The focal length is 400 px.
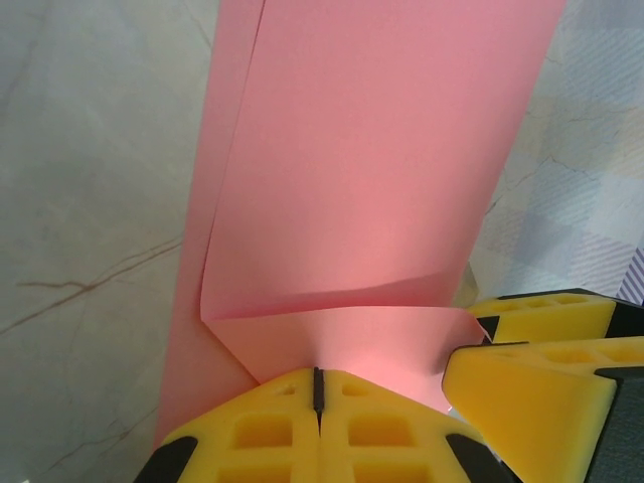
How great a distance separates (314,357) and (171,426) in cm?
3.3

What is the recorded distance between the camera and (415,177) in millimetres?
97

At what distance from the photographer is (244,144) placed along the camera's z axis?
0.06 meters

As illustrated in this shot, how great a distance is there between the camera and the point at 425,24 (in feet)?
0.27

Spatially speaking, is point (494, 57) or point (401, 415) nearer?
point (401, 415)

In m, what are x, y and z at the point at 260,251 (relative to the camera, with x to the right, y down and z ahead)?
(-0.010, 0.001, 0.072)

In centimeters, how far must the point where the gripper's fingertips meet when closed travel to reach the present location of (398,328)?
2.9

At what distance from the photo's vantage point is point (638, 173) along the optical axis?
1.007ft

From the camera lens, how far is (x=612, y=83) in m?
0.18

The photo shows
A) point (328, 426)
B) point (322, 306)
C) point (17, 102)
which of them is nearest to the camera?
point (17, 102)

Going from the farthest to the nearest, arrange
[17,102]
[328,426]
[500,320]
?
[500,320] → [328,426] → [17,102]

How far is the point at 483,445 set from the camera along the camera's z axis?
6.0 cm

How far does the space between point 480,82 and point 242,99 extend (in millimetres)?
73

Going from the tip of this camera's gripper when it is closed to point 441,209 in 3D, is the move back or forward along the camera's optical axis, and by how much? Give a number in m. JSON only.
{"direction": "forward", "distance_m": 0.019}

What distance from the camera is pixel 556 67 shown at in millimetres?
133

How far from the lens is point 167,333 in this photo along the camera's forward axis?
0.07m

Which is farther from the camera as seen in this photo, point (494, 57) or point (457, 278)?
point (457, 278)

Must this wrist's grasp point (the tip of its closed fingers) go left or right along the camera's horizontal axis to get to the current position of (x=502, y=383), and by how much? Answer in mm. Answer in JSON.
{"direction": "right", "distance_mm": 47}

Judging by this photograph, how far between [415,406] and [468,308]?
0.09m

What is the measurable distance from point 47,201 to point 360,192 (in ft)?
0.19

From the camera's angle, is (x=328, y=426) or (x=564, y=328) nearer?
(x=328, y=426)

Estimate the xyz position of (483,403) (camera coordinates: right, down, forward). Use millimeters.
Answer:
(45, 43, 105)

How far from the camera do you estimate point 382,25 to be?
0.240 feet

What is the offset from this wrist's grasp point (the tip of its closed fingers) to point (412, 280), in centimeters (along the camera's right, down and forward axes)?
(2.7, -2.4, 2.1)

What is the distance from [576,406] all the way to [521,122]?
8.8 cm

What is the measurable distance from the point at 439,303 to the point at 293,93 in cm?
9.3

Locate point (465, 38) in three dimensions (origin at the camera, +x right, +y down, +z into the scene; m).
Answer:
(0.035, -0.048, 0.092)
